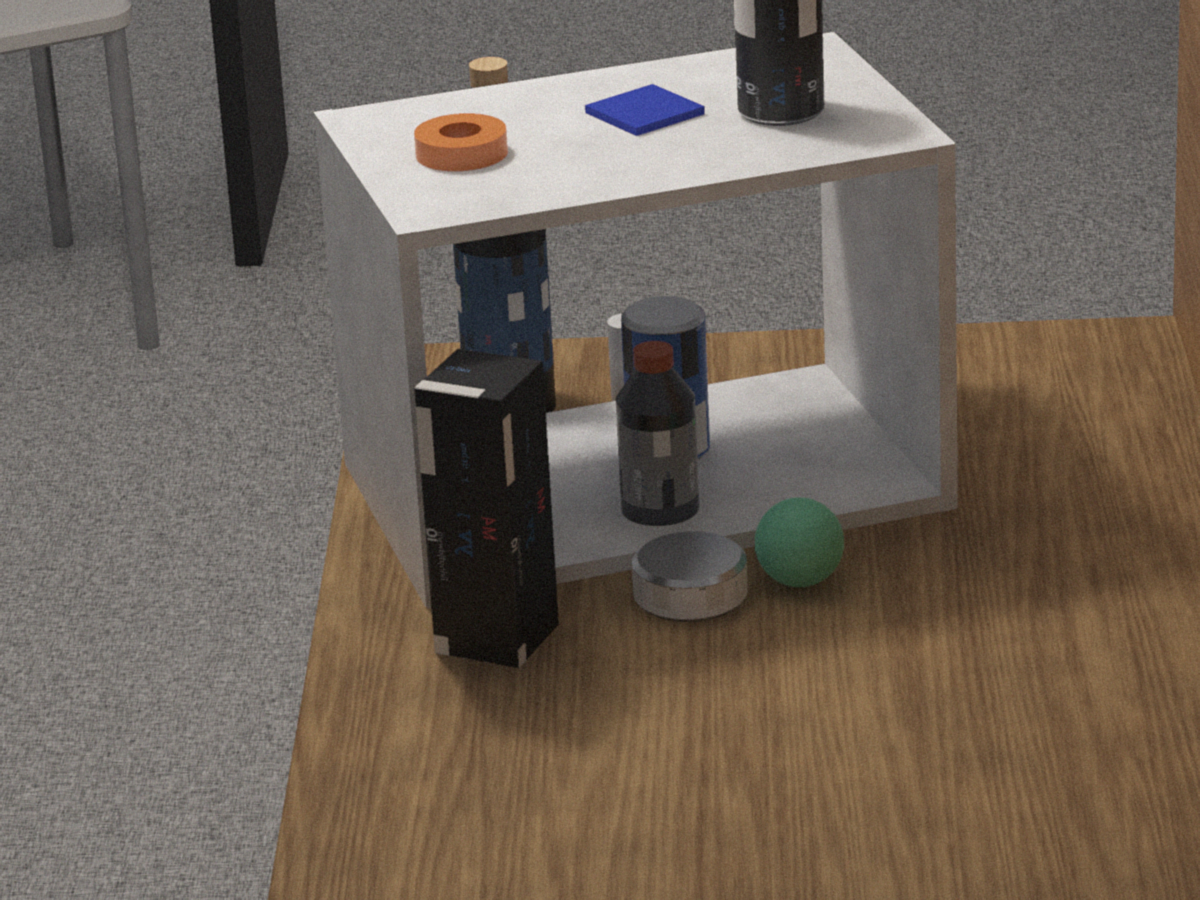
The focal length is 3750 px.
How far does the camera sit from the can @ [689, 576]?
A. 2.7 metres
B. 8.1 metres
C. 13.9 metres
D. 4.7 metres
A.
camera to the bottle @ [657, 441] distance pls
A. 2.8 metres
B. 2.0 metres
A.
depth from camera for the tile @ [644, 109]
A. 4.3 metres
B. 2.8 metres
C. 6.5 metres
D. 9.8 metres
B.
